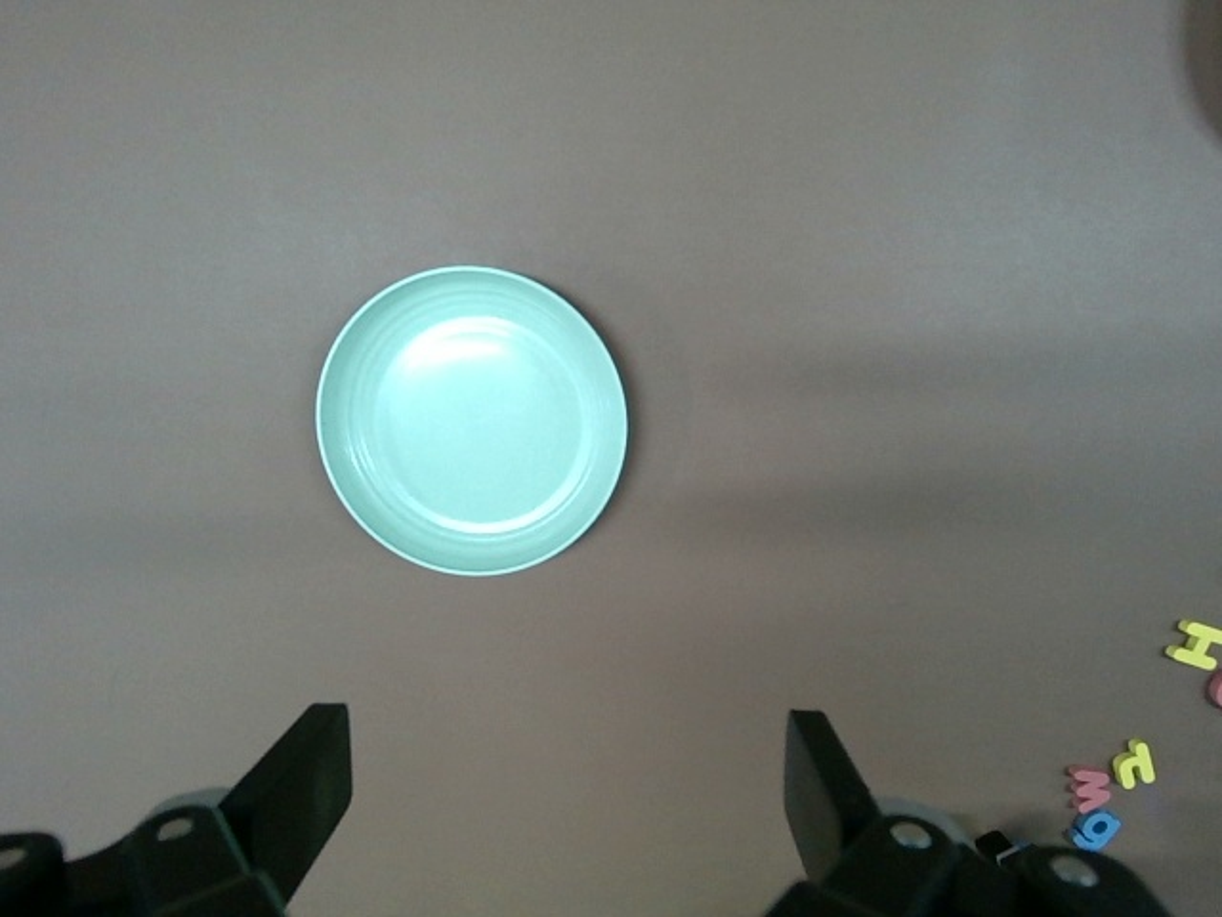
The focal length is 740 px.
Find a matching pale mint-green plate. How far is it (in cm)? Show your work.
Position in the image: (472, 411)
Opposite edges: (317, 421), (625, 421)
Apparent size = 625 − 317 = 308 px
True size ≈ 19.7 cm
Depth = focal length × true size ÷ apparent size = 740 × 19.7 ÷ 308 = 47.3 cm
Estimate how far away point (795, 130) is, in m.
0.458
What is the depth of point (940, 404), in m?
0.490
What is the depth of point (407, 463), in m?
0.497
